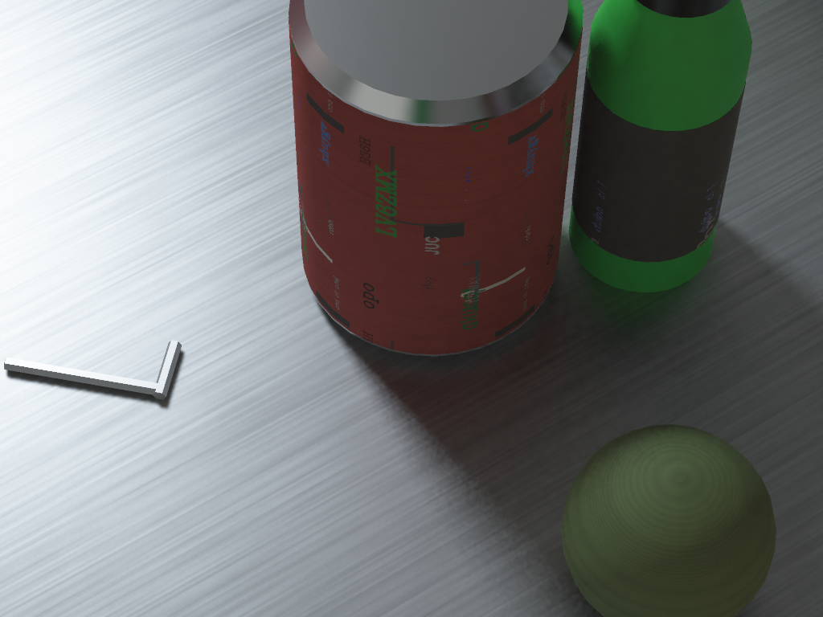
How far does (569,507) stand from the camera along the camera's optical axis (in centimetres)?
55.7

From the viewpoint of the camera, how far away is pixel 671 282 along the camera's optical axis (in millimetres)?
636

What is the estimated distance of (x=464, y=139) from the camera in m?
0.54

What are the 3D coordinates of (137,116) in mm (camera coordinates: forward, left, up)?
(674, 83, 58)

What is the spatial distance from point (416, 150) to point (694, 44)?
76mm

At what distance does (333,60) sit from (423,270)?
0.232 ft

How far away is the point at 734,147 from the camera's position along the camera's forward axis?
2.195 ft

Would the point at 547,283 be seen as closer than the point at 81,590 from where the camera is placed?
No

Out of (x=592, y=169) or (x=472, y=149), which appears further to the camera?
(x=592, y=169)

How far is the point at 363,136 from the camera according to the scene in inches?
21.55

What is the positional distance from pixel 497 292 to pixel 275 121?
4.30 inches

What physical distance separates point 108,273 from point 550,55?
0.16m

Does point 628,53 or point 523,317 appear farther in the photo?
point 523,317

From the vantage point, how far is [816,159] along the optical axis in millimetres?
666

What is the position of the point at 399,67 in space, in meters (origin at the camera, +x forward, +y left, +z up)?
(0.541, 0.003, 0.059)

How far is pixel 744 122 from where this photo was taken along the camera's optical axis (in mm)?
674

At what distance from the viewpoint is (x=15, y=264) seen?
0.64 meters
